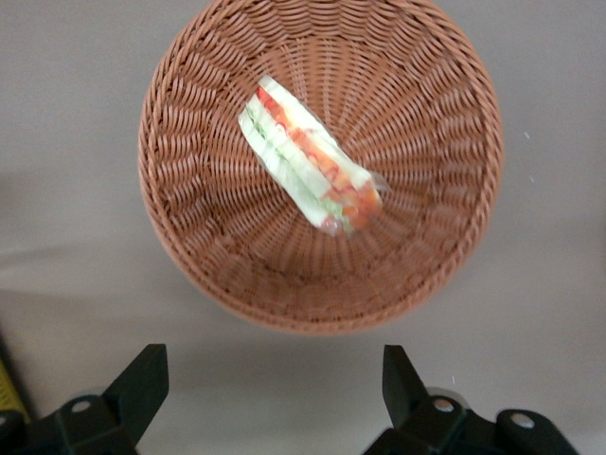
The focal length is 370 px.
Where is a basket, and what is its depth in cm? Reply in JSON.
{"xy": [322, 275], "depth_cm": 36.7}
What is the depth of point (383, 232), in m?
0.354
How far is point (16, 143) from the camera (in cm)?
34.7
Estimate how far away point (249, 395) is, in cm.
42.9
